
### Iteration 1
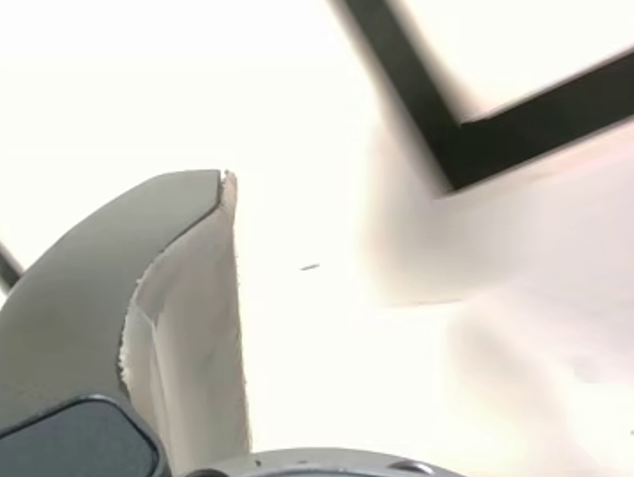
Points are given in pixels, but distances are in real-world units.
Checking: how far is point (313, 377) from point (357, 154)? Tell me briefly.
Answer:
Roughly 9.7 centimeters.
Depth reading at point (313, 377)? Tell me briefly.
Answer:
Somewhere near 26.9 centimeters.
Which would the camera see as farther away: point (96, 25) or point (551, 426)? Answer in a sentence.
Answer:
It's point (551, 426).

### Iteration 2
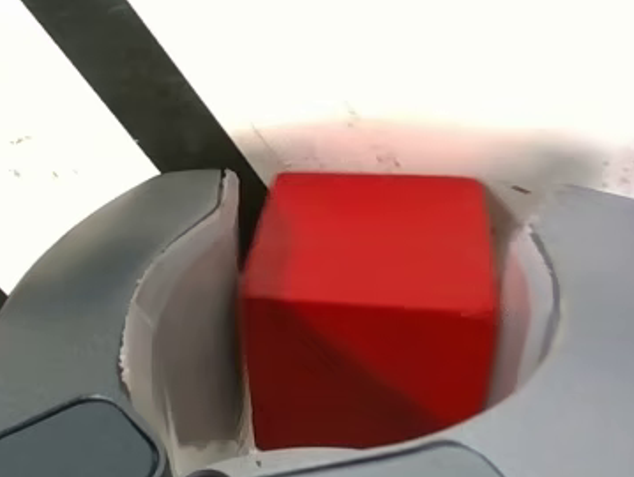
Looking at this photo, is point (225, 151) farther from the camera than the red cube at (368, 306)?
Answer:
yes
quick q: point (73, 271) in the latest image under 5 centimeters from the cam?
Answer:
no
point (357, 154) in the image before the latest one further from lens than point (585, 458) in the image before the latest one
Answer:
no

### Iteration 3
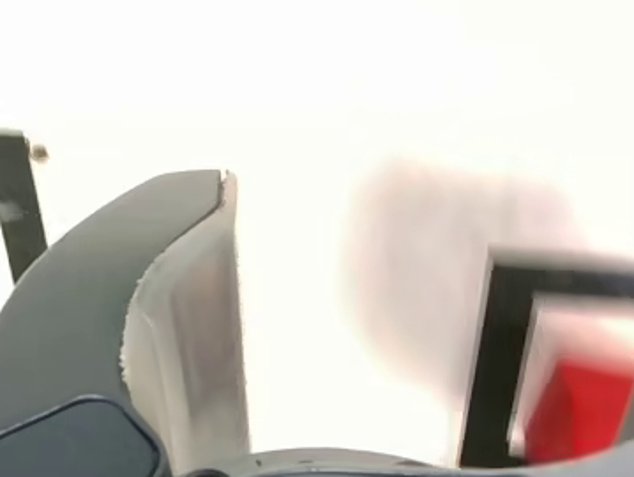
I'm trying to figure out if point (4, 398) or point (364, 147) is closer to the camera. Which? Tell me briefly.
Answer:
point (4, 398)

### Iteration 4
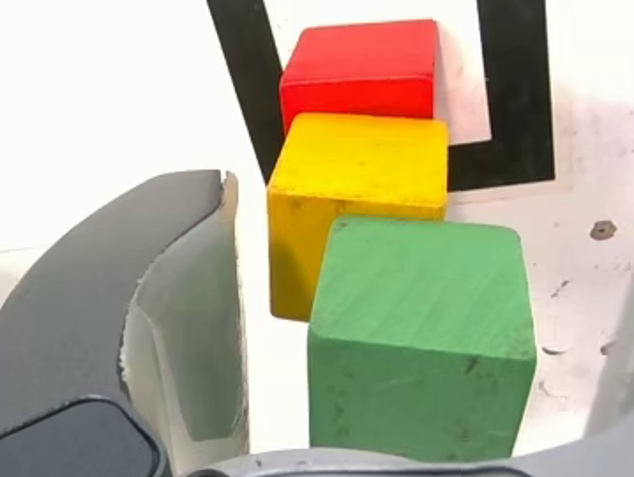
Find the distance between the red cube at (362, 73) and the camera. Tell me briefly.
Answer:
Looks like 18.3 centimeters.

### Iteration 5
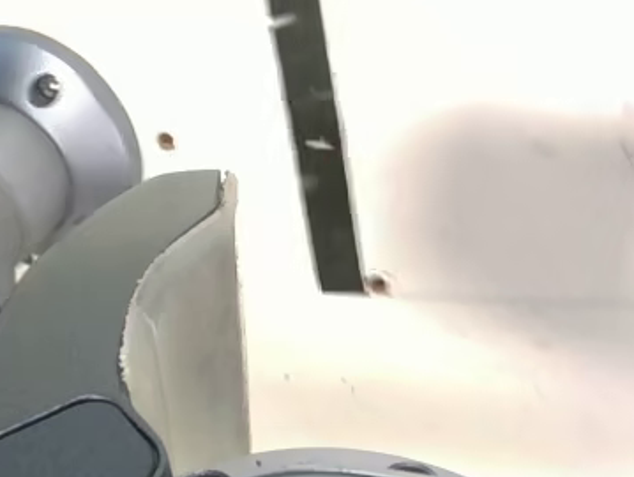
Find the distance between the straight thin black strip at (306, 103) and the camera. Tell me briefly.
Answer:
About 25.3 centimeters.
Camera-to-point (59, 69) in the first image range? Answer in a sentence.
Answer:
The camera is 22.5 centimeters from point (59, 69) in the first image.
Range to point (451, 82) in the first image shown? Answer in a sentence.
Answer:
It's 19.8 centimeters away.
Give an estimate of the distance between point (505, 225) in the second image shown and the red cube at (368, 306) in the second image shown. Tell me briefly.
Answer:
Straight line: 4.8 centimeters.
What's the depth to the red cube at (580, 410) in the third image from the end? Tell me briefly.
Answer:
25.3 centimeters or so.
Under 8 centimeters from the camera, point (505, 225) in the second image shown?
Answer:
no
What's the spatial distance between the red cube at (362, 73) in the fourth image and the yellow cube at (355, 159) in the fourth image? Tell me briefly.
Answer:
approx 3.1 centimeters
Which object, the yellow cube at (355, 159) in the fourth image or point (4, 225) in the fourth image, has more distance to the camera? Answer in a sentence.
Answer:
Point (4, 225) in the fourth image sits farther back.
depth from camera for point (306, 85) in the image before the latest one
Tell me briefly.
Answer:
18.3 centimeters from the camera.
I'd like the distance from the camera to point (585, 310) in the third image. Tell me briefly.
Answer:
Depth: 26.1 centimeters.
